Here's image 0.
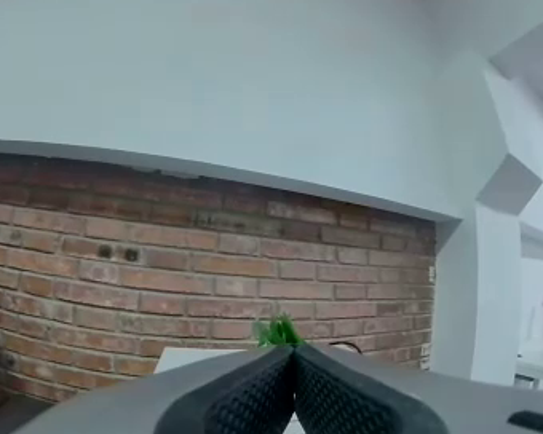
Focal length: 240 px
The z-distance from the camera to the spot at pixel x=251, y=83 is 59cm.
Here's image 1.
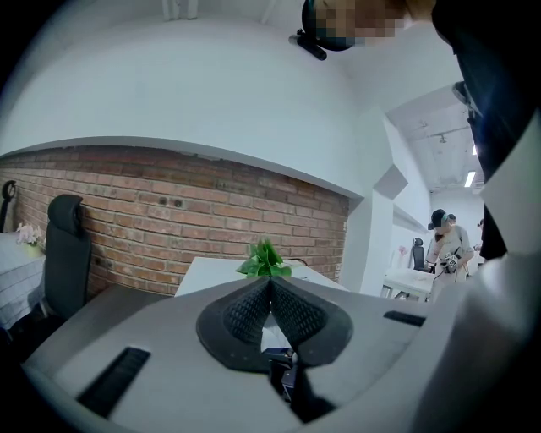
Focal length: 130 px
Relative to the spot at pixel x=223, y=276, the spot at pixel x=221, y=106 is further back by 11cm.
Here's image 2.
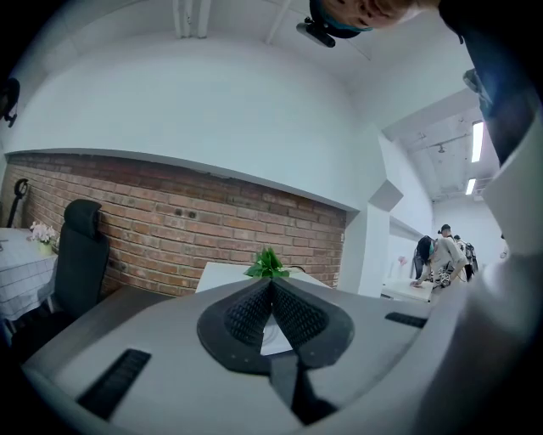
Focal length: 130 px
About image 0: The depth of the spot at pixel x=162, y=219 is 60cm.
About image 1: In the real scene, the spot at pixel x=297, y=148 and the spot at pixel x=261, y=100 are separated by 29cm, point to point.
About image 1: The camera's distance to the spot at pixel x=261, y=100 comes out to 48cm.
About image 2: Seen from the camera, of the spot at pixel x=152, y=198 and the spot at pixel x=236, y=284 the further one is the spot at pixel x=152, y=198.
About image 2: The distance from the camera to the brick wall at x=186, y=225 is 56cm.
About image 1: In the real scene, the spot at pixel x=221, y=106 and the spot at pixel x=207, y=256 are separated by 65cm, point to point.
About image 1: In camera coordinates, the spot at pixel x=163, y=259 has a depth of 44cm.
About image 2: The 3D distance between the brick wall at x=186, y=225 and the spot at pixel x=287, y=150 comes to 64cm.
